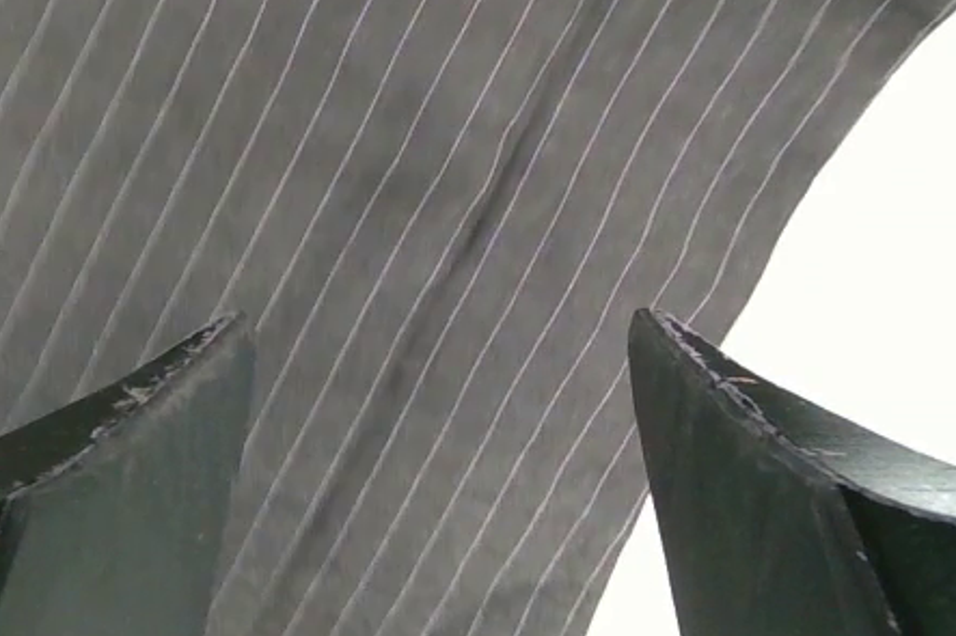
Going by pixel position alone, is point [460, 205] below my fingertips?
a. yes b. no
b

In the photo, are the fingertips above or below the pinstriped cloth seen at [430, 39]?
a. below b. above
a

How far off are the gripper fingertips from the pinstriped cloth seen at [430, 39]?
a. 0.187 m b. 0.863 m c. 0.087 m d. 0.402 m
c

